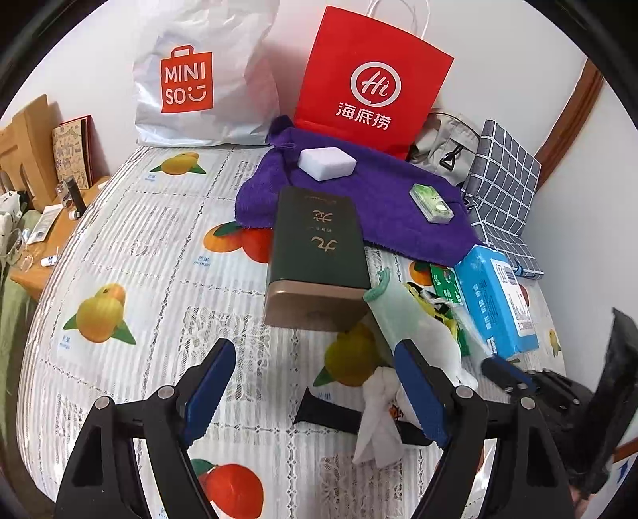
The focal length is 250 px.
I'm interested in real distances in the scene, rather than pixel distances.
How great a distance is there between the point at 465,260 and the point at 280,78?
42.5 cm

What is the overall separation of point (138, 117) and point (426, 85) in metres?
0.487

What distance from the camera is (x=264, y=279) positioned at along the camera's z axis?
236mm

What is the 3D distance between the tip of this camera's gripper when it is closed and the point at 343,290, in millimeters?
57

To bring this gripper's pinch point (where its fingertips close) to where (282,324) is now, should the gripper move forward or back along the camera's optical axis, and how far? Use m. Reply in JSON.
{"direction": "forward", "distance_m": 0.076}

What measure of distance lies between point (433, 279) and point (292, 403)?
22.8 cm

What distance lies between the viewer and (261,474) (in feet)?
0.457

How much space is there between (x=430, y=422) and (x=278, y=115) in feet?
1.483

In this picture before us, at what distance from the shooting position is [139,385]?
147 millimetres

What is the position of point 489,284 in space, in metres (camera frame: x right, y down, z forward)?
(0.221, 0.009, 0.256)

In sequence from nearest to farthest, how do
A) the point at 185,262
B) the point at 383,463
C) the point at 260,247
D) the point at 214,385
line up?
1. the point at 214,385
2. the point at 383,463
3. the point at 185,262
4. the point at 260,247

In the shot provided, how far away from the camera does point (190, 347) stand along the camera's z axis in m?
0.180

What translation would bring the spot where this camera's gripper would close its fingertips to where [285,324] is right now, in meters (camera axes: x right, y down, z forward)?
(-0.025, 0.005, 0.076)

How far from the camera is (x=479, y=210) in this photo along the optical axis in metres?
0.416

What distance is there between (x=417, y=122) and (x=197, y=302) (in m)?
0.448

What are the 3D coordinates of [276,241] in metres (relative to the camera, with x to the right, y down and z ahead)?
(-0.030, -0.028, 0.190)

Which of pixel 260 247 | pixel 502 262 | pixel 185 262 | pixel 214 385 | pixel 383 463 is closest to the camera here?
pixel 214 385

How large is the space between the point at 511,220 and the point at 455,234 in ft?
0.872

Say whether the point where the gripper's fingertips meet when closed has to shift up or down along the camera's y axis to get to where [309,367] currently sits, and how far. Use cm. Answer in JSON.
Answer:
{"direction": "down", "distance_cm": 4.2}

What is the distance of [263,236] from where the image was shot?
263 millimetres

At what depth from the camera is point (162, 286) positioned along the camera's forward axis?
0.658ft

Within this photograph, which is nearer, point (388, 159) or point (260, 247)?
point (260, 247)

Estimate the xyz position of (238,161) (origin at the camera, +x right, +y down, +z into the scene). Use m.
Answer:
(-0.116, -0.175, 0.330)

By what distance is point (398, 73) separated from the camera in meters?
0.279

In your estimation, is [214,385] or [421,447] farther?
[421,447]

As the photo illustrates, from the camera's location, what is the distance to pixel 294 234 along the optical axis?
194mm

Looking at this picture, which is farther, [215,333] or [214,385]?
[215,333]
